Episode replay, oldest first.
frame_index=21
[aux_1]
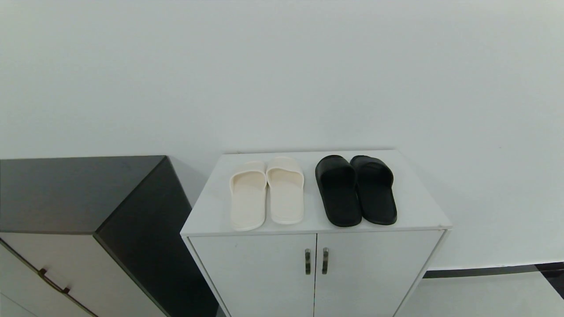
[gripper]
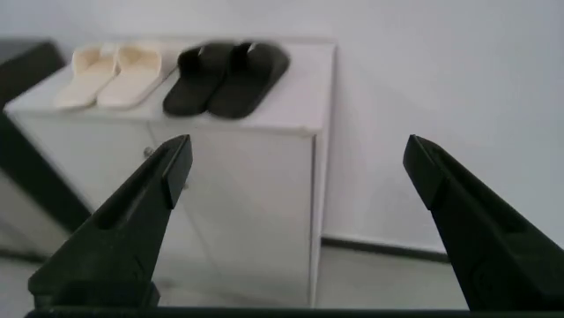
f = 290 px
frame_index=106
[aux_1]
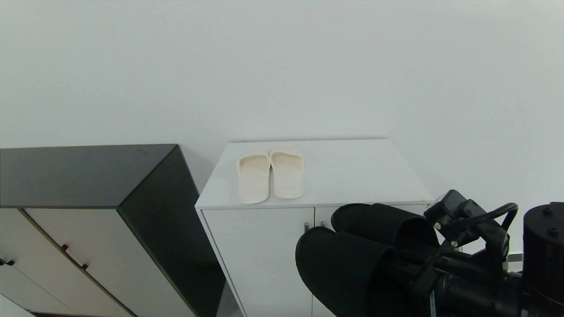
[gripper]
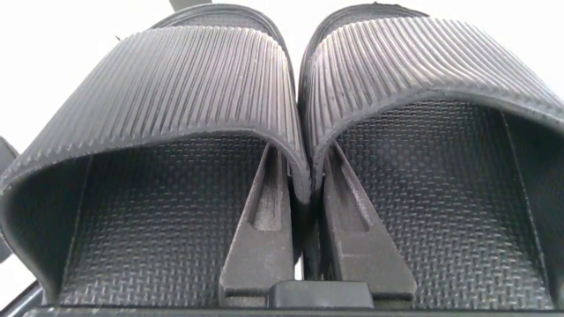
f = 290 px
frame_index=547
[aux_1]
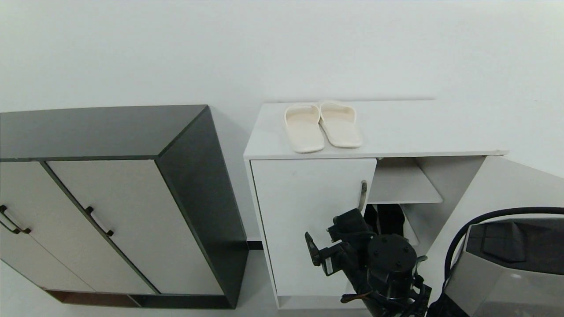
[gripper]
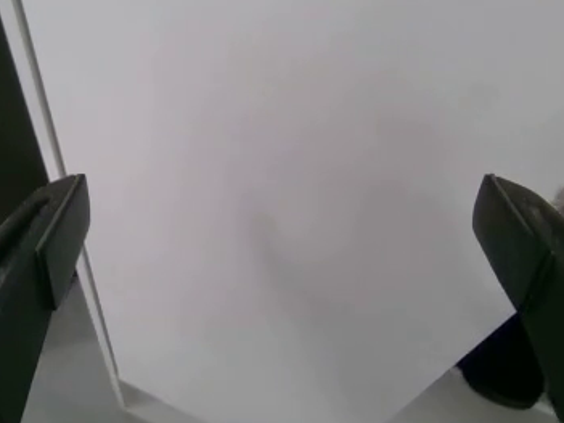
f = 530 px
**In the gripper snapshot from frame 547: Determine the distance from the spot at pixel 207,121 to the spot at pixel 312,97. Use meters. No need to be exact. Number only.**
0.07

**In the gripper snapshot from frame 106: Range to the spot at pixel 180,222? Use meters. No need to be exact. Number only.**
0.11

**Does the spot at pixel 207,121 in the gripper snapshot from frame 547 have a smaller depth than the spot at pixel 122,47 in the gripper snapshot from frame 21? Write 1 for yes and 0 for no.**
1

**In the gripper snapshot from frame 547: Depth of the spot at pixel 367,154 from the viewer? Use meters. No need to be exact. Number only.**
0.29

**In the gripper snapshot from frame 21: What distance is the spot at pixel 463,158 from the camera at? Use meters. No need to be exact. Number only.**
0.63

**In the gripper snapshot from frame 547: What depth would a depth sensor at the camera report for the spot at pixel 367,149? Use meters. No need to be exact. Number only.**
0.29

